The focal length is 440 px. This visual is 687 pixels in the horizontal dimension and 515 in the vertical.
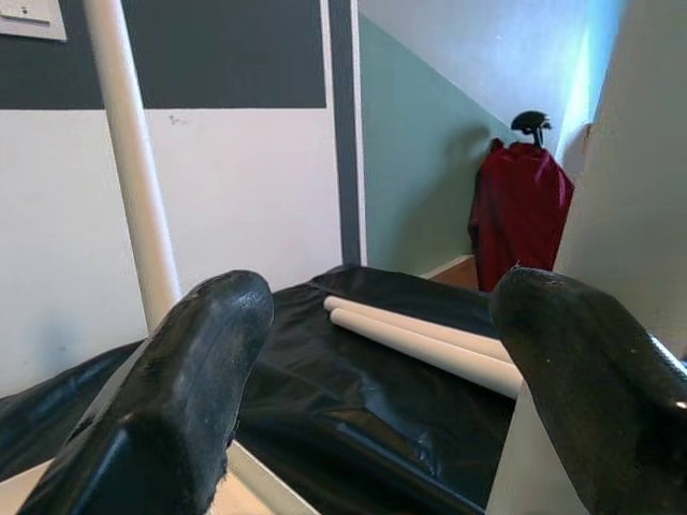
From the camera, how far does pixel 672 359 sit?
2.46 inches

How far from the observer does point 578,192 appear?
94mm

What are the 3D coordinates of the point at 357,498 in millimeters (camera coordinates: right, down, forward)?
(8, 225, 401)

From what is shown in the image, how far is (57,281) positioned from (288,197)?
451 millimetres

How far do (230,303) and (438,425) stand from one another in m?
0.456

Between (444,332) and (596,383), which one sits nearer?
(596,383)

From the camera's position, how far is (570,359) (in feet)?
0.240

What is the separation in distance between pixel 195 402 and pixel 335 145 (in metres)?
0.975

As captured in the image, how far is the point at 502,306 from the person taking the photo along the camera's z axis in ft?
0.305

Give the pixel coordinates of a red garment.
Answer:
(520, 220)

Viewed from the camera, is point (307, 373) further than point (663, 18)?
Yes

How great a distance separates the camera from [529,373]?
0.086m

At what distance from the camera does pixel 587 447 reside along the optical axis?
69 millimetres

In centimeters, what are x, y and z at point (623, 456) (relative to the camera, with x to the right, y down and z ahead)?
(4.0, 2.9, 6.2)

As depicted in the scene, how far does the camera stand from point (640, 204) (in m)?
0.082

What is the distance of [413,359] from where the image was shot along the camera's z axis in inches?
24.82

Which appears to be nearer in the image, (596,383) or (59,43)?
(596,383)

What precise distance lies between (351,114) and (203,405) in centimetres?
102.7
